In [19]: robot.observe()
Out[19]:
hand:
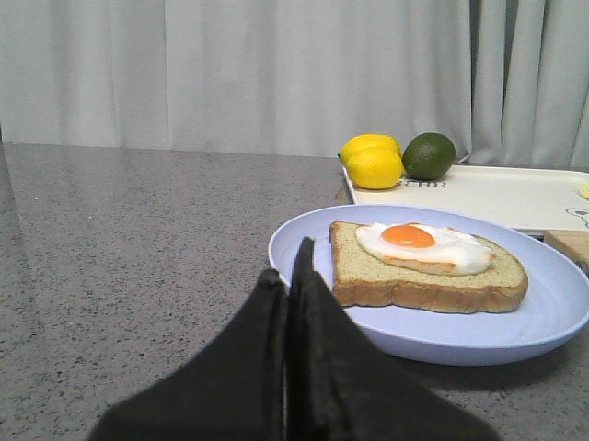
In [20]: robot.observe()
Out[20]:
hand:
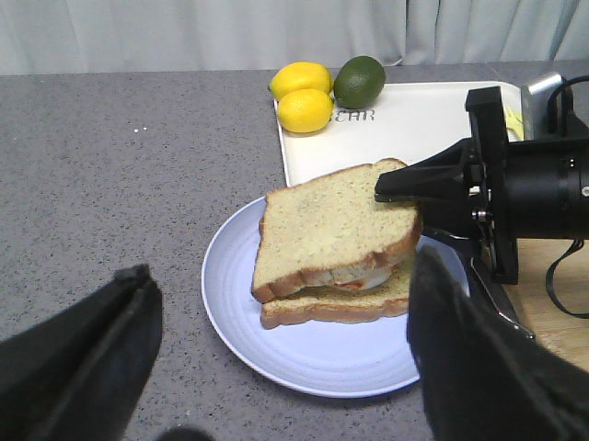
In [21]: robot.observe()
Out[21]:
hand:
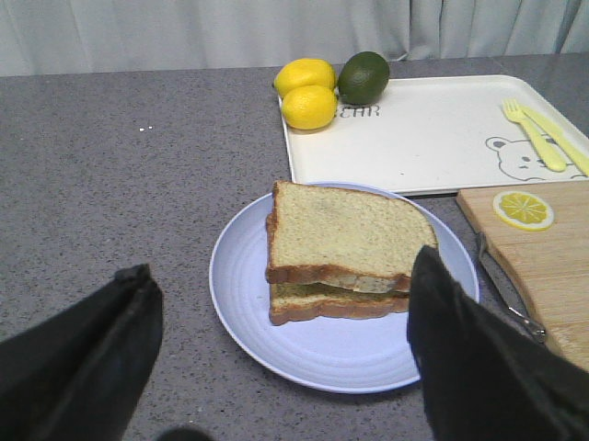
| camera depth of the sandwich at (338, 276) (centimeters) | 35 |
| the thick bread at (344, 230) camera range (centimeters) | 38 |
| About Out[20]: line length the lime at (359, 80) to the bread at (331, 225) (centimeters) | 31 |
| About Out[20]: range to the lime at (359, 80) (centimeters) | 61 |
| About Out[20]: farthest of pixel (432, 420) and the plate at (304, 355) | plate at (304, 355) |
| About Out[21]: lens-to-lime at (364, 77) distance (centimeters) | 61 |
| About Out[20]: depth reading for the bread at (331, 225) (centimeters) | 37 |
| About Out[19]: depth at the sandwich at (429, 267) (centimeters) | 32 |
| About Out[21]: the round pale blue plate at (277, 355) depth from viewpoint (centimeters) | 34 |
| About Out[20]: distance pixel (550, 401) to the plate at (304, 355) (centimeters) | 30 |
